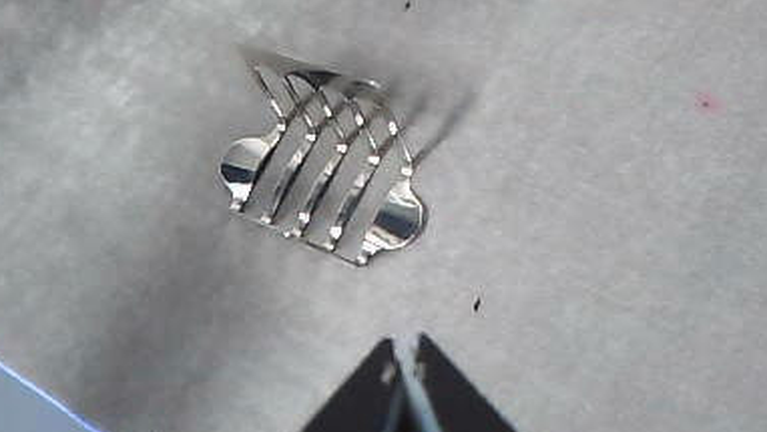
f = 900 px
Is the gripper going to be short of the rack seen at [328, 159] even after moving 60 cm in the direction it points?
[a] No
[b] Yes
[a] No
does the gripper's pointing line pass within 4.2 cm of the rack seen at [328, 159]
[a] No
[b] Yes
[a] No
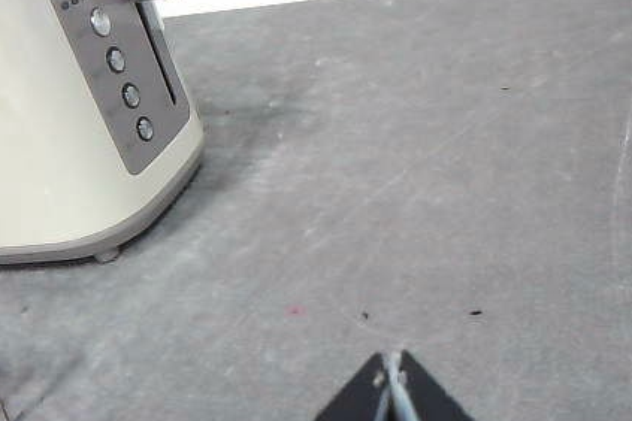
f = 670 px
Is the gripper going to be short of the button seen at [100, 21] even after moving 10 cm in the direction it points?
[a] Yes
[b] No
[a] Yes
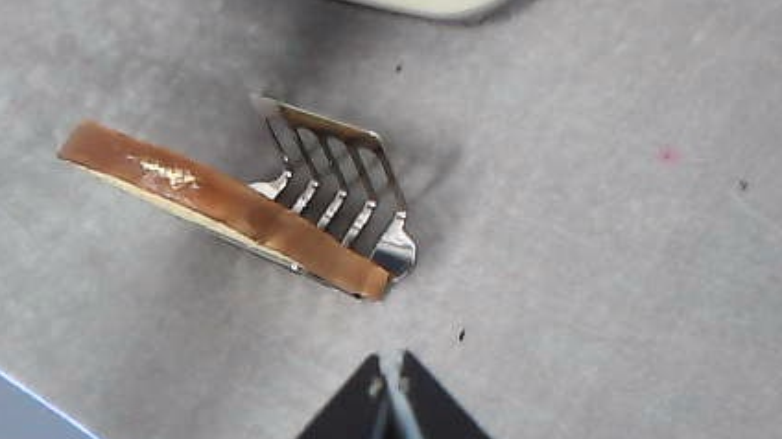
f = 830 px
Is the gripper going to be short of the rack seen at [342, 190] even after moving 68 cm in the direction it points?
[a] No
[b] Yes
[a] No
